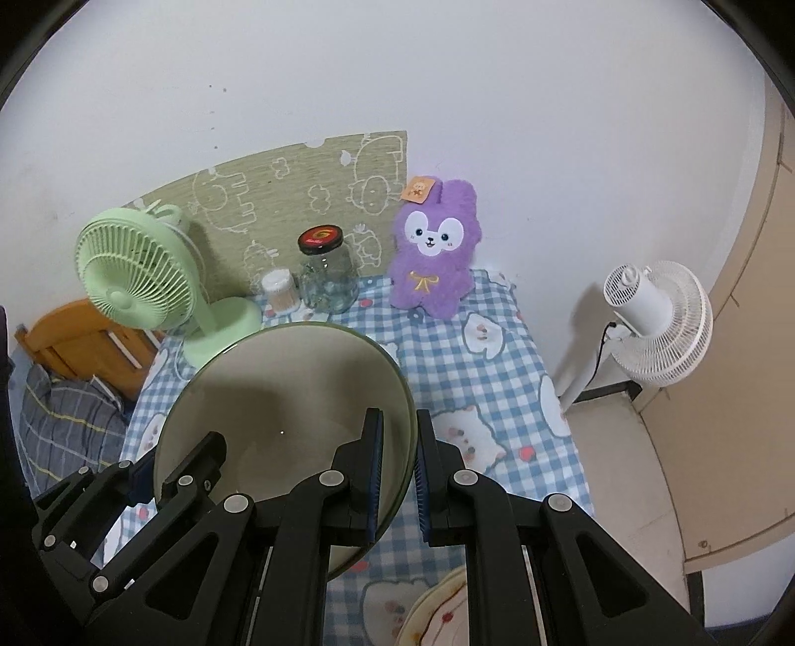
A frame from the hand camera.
Is the x-value of the green fan larger than that of the purple plush toy in the image?
=> No
If the camera may only move in a straight line, which of the purple plush toy or the green fan is the longer trip to bump?
=> The purple plush toy
If the wrist rolled 180 degrees so the camera is upside down, would the green fan show up to the left or right of the purple plush toy?
=> Right
